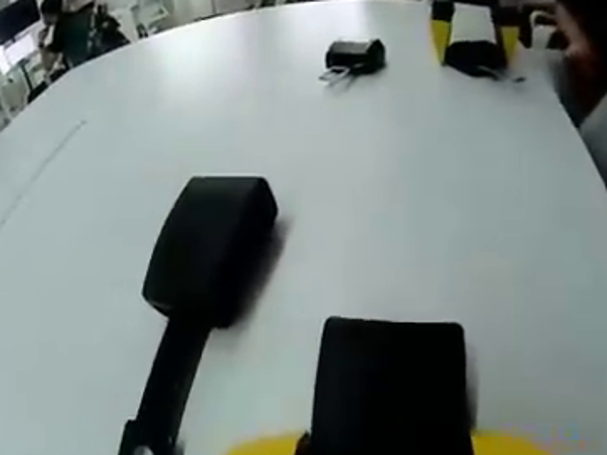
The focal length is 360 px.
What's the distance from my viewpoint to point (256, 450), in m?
0.087 meters

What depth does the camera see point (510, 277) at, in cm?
14.7 centimeters

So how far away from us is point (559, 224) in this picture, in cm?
16.1 centimeters

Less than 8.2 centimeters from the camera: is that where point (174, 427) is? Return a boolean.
false

